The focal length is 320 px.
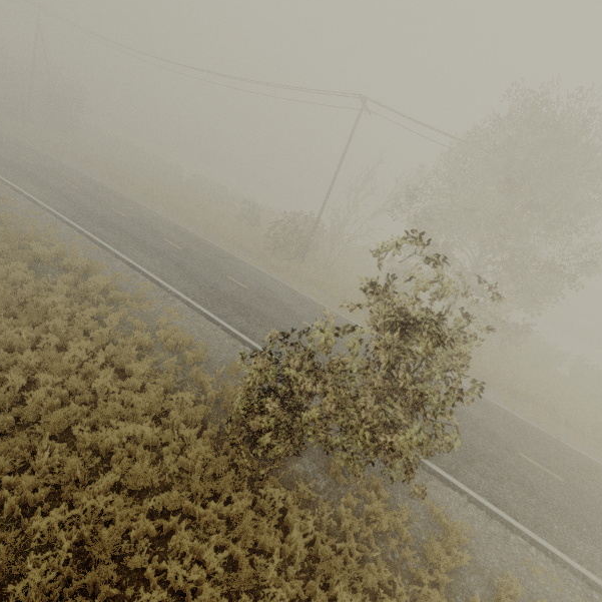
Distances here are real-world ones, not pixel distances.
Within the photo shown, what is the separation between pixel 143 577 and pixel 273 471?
3224mm

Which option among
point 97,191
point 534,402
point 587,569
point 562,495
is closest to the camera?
point 587,569

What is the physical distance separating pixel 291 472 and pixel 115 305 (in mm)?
8629

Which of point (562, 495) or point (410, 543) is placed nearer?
point (410, 543)

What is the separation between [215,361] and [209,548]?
19.5 ft

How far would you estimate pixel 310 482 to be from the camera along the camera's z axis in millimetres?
7882

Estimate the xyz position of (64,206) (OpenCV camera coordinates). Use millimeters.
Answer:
(-13194, -5251, 18220)

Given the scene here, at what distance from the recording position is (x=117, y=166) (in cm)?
3367

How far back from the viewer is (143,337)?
9979 millimetres

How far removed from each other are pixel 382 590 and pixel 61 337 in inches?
402

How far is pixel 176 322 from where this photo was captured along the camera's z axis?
12168 mm

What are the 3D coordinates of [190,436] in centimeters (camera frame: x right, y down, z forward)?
(-269, 331, 784)

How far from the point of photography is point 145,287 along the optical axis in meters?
13.7

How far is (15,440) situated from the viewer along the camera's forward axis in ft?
20.3

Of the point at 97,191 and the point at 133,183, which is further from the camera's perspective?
the point at 133,183

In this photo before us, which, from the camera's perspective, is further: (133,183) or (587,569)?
(133,183)

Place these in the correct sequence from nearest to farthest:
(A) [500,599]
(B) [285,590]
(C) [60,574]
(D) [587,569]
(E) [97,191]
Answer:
1. (C) [60,574]
2. (B) [285,590]
3. (A) [500,599]
4. (D) [587,569]
5. (E) [97,191]

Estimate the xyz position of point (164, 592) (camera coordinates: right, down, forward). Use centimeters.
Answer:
(-206, 442, 484)

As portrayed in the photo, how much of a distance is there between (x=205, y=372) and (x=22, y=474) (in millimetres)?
4775

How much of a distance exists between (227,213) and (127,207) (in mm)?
11220

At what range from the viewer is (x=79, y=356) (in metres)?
8.62
